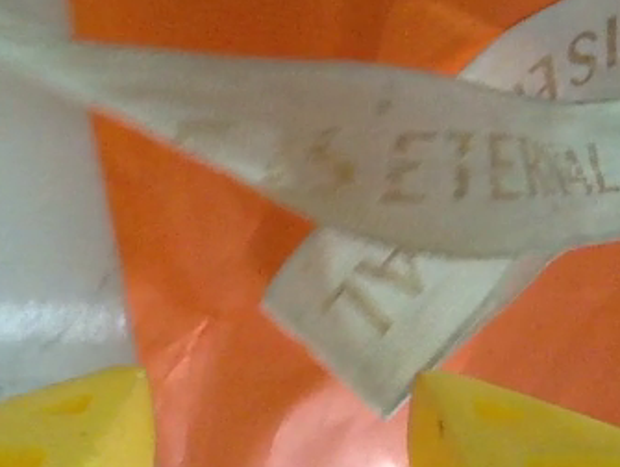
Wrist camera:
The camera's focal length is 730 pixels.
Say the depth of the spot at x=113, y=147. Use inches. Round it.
4 inches
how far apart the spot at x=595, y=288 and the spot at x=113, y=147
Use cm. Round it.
10 centimetres
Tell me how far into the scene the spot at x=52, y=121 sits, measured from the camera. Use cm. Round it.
12 centimetres
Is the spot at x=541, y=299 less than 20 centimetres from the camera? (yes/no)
Yes
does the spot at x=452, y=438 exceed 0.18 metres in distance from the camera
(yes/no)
No
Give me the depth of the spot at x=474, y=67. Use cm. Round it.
11 centimetres
